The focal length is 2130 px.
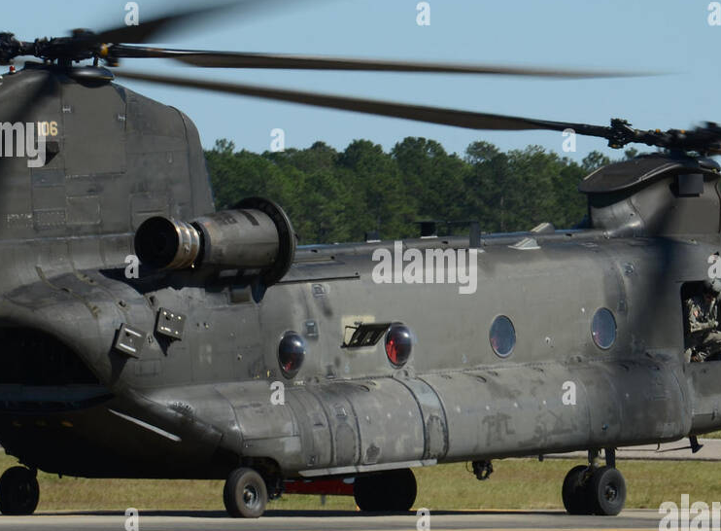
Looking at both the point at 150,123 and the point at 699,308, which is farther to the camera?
the point at 699,308

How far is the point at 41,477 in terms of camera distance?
50714 mm

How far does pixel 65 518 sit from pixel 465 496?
1413 cm

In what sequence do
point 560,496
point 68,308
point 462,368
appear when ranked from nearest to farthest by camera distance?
point 68,308 < point 462,368 < point 560,496

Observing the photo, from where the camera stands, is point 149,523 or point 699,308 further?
point 699,308

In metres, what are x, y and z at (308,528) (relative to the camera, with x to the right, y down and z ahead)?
(-0.81, 4.09, 33.08)

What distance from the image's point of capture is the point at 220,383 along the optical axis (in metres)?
33.5

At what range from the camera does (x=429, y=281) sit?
121 feet

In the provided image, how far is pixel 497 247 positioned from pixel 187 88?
370 inches

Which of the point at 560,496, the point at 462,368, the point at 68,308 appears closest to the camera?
the point at 68,308

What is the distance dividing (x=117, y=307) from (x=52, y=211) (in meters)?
1.75

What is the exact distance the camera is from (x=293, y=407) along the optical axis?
34.0 metres

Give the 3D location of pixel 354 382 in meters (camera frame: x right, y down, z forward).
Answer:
(-0.11, 1.95, 35.39)

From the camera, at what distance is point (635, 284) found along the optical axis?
39.6 m

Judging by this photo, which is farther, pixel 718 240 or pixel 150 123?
pixel 718 240

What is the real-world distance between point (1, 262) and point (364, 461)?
702cm

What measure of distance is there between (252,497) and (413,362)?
422 cm

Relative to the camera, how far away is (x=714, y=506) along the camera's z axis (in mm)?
40316

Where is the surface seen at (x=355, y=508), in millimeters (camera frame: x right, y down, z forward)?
(-112, 5053, 44297)

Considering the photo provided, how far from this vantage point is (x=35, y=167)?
3216cm

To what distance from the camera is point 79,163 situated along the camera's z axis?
107ft

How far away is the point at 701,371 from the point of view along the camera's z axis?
40.5 m

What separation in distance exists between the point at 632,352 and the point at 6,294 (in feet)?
43.0
